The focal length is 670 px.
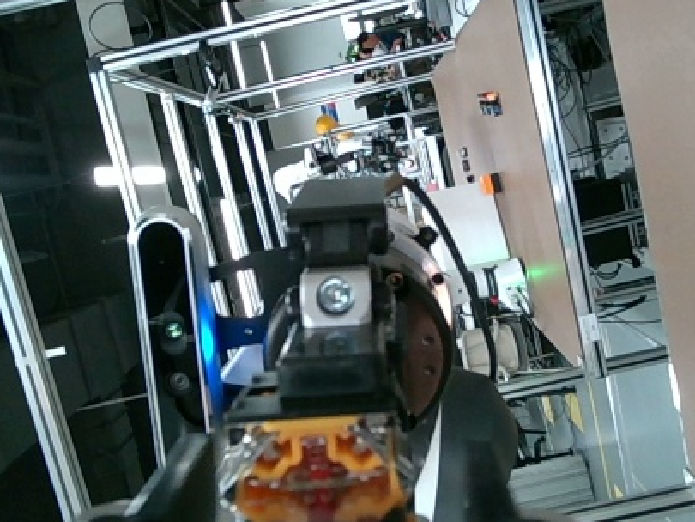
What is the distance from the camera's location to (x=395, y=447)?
5.47 inches

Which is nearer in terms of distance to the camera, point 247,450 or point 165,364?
point 247,450

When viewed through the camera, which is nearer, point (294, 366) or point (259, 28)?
point (294, 366)

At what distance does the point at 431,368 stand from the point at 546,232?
1824 millimetres

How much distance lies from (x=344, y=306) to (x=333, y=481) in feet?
0.156

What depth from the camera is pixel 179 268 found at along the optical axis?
0.292 meters

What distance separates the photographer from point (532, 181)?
80.02 inches

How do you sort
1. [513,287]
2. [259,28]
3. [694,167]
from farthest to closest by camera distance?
[513,287], [259,28], [694,167]

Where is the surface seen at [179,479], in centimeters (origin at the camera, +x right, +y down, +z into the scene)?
(-3.4, 4.4, 13.9)

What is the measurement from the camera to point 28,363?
4.152 ft

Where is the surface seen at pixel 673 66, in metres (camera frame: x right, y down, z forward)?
(0.478, -0.285, 0.932)

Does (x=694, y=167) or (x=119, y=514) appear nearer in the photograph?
(x=119, y=514)

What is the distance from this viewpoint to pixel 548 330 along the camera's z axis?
2267mm

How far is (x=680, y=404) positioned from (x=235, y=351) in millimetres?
1152

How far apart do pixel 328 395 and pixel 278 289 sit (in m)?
0.150

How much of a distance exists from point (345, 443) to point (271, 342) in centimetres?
13.5

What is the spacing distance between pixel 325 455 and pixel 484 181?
259.2 cm

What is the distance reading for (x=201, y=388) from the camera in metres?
0.300

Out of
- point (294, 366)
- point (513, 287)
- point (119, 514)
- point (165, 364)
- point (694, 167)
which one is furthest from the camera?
point (513, 287)

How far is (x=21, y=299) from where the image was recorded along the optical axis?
1.260 meters

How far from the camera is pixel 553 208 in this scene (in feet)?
6.042

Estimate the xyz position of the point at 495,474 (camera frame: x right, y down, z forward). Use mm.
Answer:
(30, 43, 135)

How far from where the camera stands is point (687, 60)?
2.912 feet
